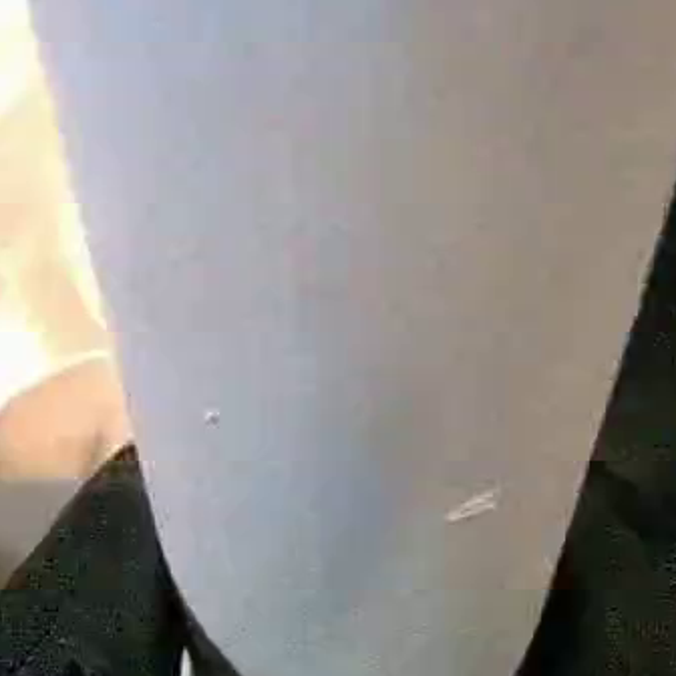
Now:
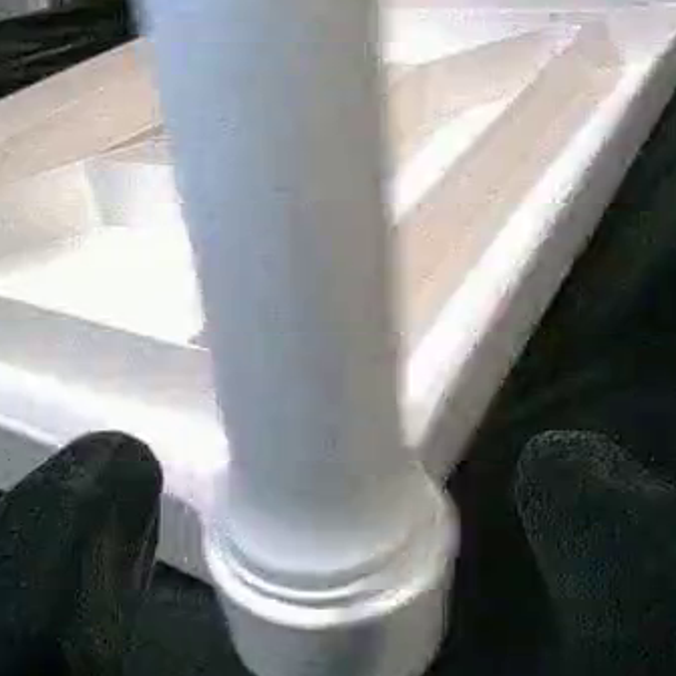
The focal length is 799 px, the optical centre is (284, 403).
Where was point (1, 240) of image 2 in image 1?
out of view
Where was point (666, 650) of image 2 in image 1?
on the gripper
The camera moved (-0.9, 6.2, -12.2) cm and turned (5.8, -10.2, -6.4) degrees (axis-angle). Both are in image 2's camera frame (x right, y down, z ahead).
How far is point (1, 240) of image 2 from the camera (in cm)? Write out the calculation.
Same point in image 1: out of view, so can't triangulate
Depth by eye: about 38.3 cm
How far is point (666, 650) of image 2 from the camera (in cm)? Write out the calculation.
Same point in image 1: it moves with the camera, so can't triangulate
Depth by eye: about 7.5 cm
